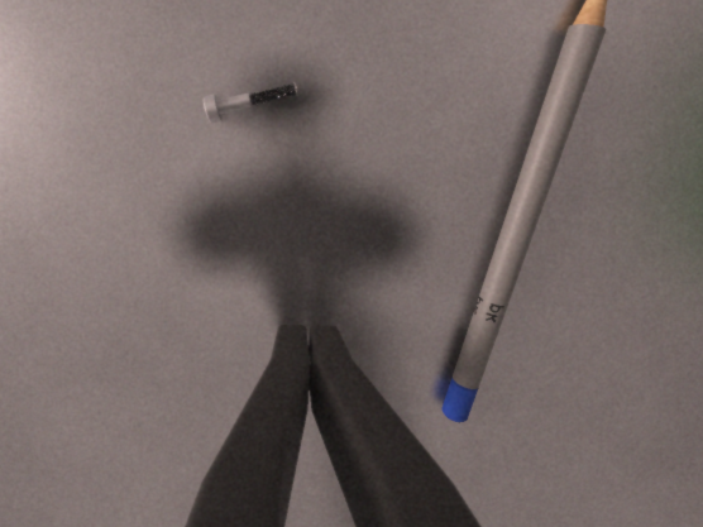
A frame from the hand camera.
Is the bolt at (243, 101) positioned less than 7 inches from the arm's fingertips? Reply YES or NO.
YES.
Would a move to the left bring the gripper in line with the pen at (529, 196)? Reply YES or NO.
NO.
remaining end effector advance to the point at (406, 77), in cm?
1.1
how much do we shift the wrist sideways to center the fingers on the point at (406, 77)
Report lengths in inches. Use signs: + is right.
1.1
